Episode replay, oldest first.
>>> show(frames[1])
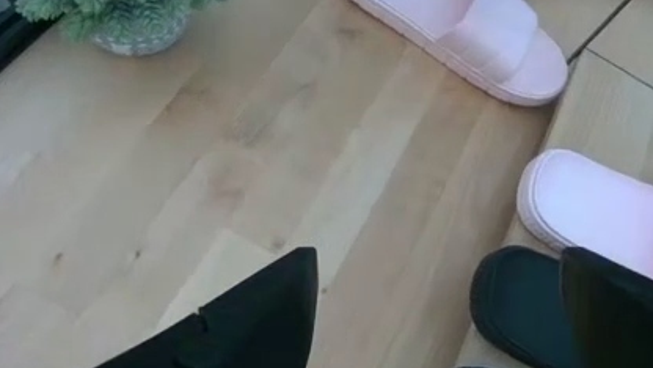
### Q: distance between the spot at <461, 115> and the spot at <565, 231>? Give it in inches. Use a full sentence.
The Euclidean distance from the spot at <461, 115> to the spot at <565, 231> measures 6.4 in.

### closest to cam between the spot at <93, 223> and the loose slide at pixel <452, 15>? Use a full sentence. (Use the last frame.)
Of the loose slide at pixel <452, 15> and the spot at <93, 223>, the one nearer the lens is the spot at <93, 223>.

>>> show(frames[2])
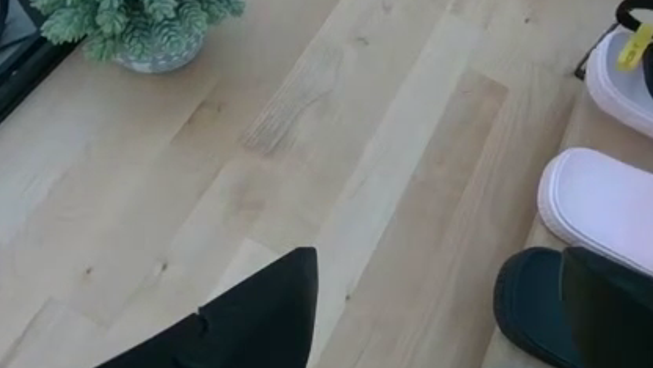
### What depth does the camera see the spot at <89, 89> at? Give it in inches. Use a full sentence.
The distance between the lens and the spot at <89, 89> is 17.5 in.

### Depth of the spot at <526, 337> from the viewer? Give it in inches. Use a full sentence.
The z-distance from the camera to the spot at <526, 337> is 12.8 in.

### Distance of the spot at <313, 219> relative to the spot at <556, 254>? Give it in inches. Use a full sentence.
Going straight from the spot at <556, 254> to the spot at <313, 219> covers 7.6 in.

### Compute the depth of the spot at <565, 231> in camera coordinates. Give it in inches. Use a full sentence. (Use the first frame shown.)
From the lens, the spot at <565, 231> is about 14.4 in away.

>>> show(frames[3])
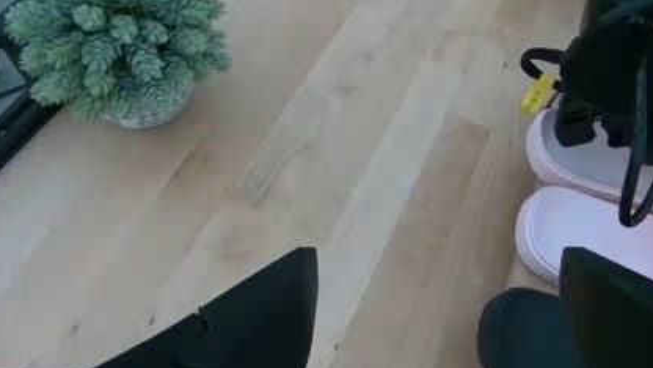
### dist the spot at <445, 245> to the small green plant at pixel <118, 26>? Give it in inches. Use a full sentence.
Going straight from the spot at <445, 245> to the small green plant at pixel <118, 26> covers 12.0 in.

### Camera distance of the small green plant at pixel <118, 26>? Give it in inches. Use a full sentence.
The distance from the camera to the small green plant at pixel <118, 26> is 14.1 in.

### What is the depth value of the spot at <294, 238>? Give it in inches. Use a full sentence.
The camera is separated from the spot at <294, 238> by 17.2 in.

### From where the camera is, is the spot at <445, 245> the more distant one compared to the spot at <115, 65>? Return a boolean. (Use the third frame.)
True

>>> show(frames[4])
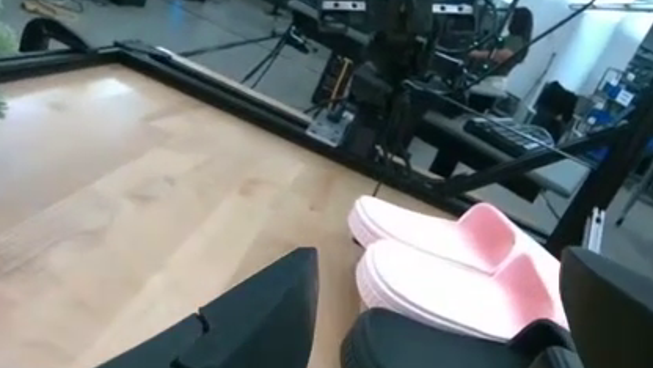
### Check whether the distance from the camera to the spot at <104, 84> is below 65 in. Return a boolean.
True

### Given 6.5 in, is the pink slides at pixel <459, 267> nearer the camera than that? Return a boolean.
False

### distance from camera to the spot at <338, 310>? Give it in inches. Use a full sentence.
The spot at <338, 310> lies at roughly 17.0 in from the camera.

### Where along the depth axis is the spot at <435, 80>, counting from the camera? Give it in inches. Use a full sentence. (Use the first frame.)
From where the picture was taken, the spot at <435, 80> is about 19.2 in away.

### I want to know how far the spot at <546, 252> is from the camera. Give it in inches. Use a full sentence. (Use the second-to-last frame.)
The camera is separated from the spot at <546, 252> by 14.4 in.

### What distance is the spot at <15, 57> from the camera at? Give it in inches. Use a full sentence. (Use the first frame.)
Seen from the camera, the spot at <15, 57> lies at a depth of 17.0 in.

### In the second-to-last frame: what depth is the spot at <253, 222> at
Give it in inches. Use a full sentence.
Seen from the camera, the spot at <253, 222> lies at a depth of 17.3 in.

